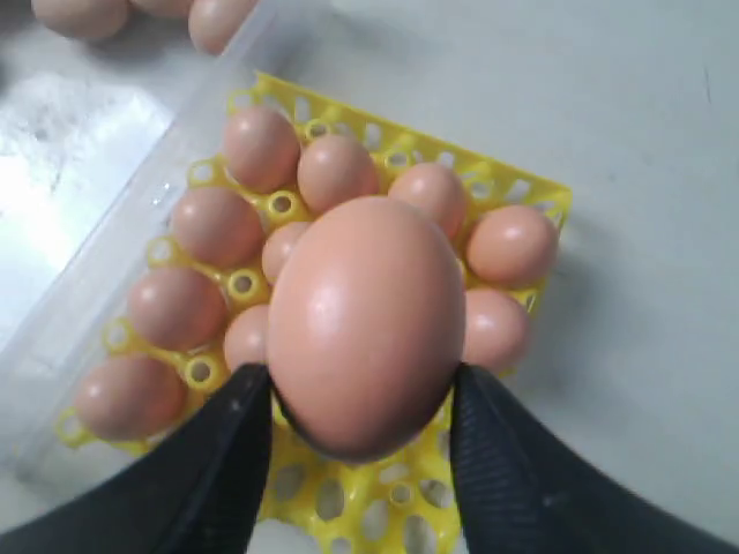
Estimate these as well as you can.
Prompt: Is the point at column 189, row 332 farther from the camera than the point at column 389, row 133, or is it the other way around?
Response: the point at column 389, row 133

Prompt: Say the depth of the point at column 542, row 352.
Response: 0.334 meters

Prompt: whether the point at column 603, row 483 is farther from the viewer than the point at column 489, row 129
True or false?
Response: false

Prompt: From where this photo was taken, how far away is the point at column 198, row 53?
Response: 0.381 meters

